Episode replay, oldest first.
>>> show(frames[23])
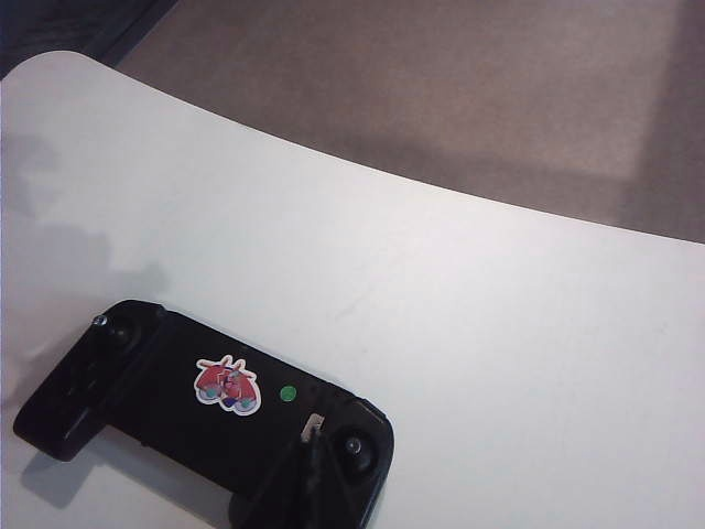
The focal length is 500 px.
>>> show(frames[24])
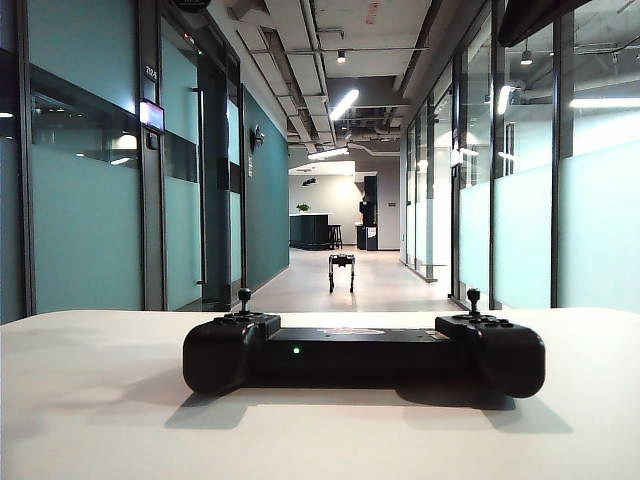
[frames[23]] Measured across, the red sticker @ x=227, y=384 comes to 0.039 m.
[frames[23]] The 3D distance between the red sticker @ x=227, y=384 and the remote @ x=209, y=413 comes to 0.019 m.
